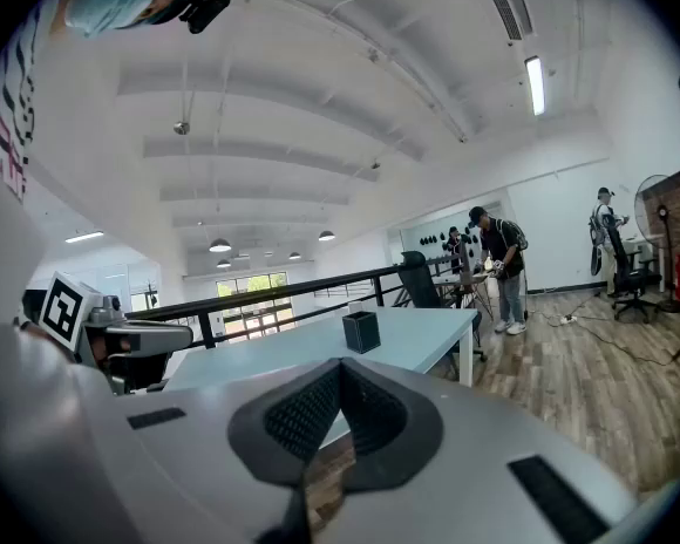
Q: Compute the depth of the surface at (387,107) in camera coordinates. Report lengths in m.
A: 2.50 m.
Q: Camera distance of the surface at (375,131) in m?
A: I'd estimate 3.08 m.
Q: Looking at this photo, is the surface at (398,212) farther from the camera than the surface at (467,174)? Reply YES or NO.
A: YES
